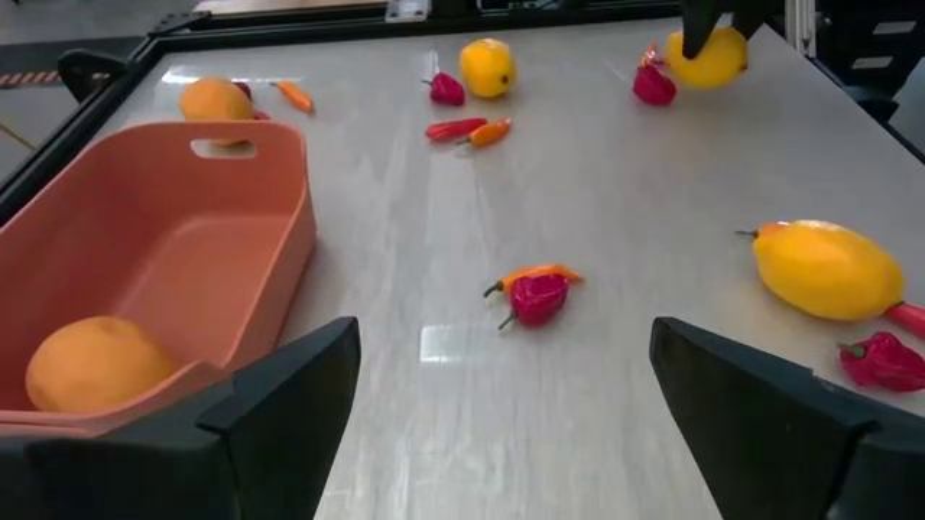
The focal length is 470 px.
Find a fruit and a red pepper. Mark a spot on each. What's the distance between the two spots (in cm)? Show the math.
Fruit: pixel (97, 363), depth ≈ 21.8 cm
Red pepper: pixel (882, 363), depth ≈ 22.8 cm
Gap across the image ≈ 37.9 cm
Depth gap = 22.8 - 21.8 = 1.0 cm
Straight-line distance = sqrt(gap across the image^2 + depth gap^2) = sqrt(37.9^2 + 1.0^2) = 37.9 cm
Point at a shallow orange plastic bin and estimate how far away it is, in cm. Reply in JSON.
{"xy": [162, 239], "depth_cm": 34.2}
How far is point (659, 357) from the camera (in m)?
0.106
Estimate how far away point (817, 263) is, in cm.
24.7
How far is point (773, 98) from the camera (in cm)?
42.6
